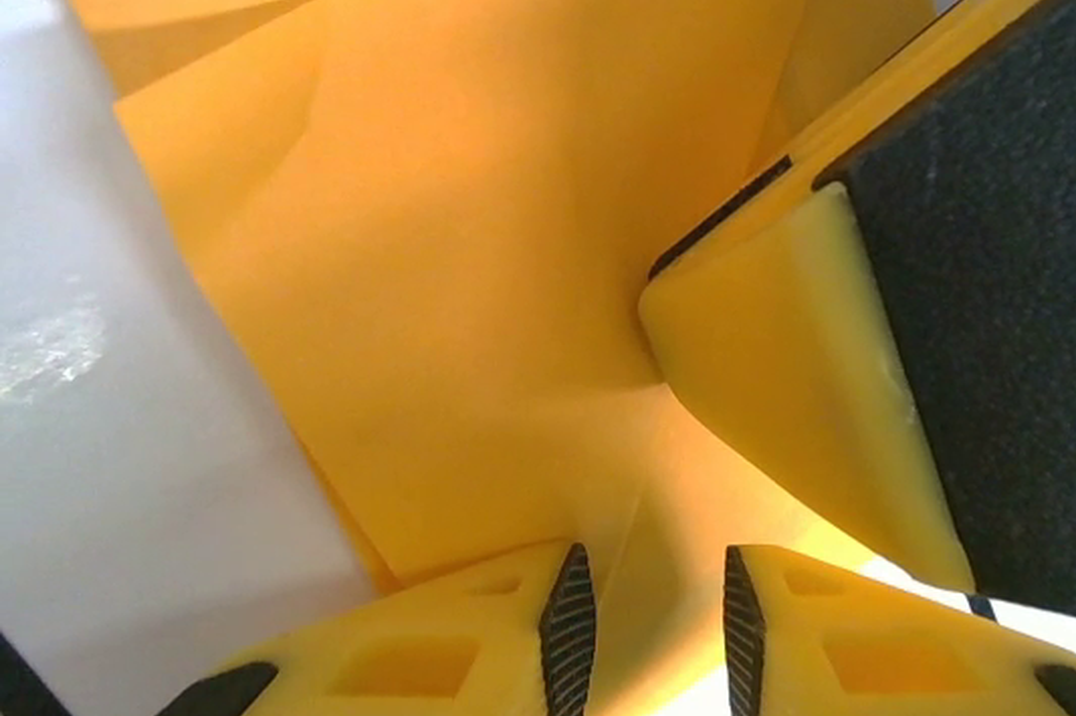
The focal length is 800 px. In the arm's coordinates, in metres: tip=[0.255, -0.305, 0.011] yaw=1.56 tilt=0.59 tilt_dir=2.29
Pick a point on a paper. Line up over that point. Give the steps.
Paper: pixel (465, 204)
Where the gripper would land: (638, 568)
Offset right in the image ≈ -0.021 m
Offset up in the image ≈ 0.044 m
Image right, in the arm's axes = (cos(yaw), sin(yaw)) = (cos(1.56), sin(1.56)) = (0.011, 1.000)
Image up, in the arm's axes = (-sin(yaw), cos(yaw)) = (-1.000, 0.011)
Move = offset right * image right + offset up * image up = -0.021 * (0.011, 1.000) + 0.044 * (-1.000, 0.011) = (-0.044, -0.021) m
Goal = tip + move = (0.255, -0.305) + (-0.044, -0.021) = (0.211, -0.326) m
Distance to move = sqrt((-0.044)^2 + (-0.021)^2) = 0.049 m
Lined up before moving (within 0.02 m)? 0.049 >= 0.02, so no
